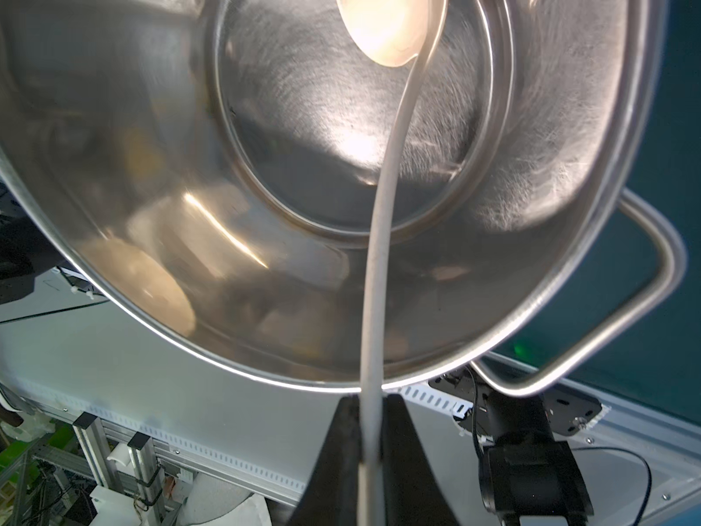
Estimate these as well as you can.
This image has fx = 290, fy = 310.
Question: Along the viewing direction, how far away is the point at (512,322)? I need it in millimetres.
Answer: 124 mm.

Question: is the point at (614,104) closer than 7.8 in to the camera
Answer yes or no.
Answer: Yes.

